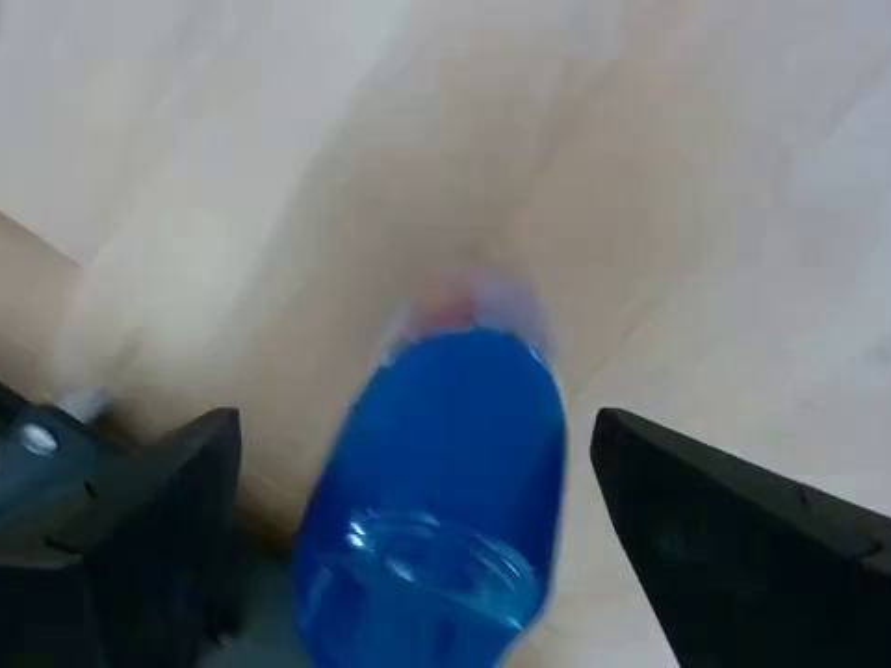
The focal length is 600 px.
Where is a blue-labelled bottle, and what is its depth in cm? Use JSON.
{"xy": [422, 546], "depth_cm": 11.0}
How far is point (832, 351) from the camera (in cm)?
17.2
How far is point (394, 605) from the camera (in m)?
0.113
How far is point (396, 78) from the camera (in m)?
0.165
